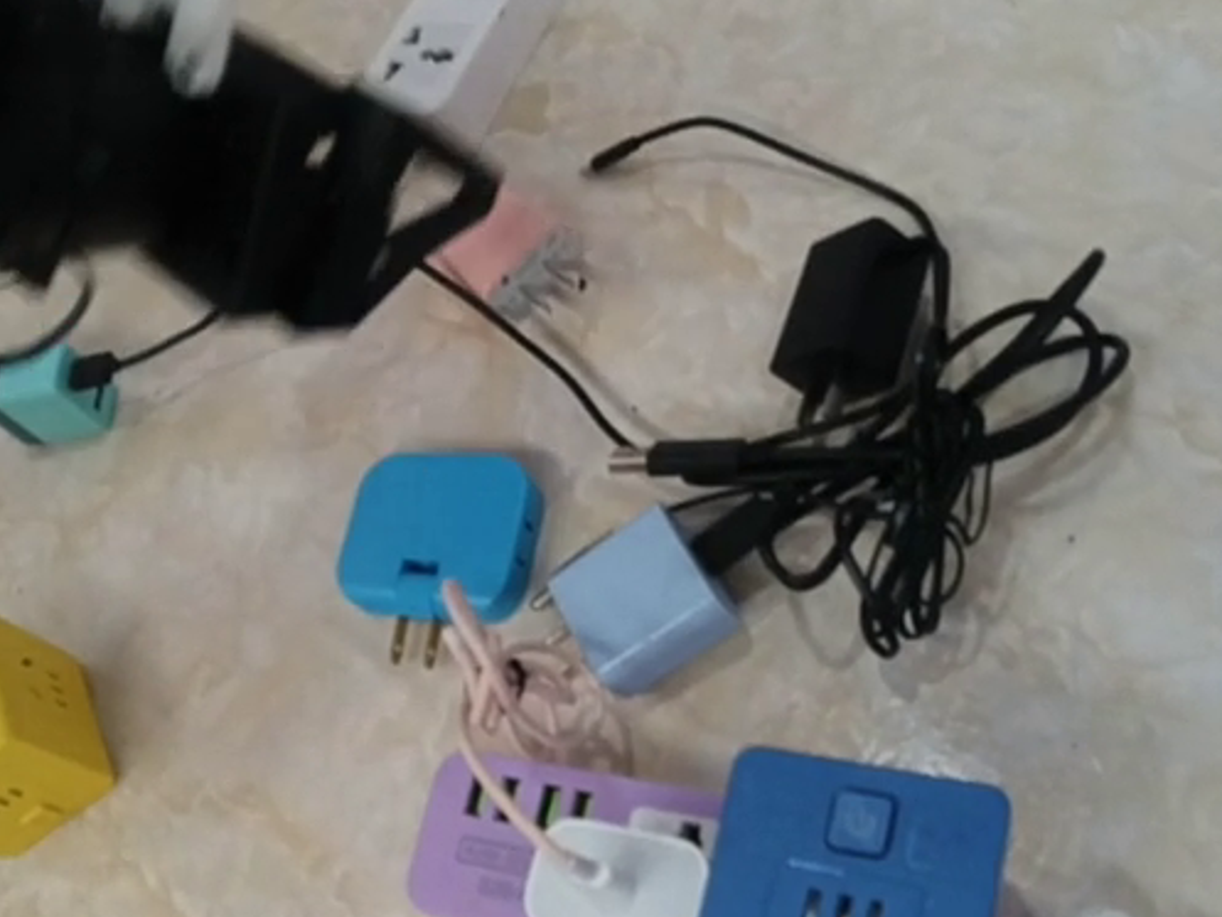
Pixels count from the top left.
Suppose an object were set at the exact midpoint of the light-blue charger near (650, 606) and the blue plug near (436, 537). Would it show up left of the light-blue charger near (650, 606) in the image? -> yes
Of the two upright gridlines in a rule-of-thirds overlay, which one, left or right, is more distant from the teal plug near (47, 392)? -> right
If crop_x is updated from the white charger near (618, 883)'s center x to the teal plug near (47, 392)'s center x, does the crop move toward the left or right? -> left
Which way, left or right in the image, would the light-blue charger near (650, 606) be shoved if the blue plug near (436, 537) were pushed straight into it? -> right
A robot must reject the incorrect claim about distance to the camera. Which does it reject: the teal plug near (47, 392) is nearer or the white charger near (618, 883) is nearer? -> the teal plug is nearer
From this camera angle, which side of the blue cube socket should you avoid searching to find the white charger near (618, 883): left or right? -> right
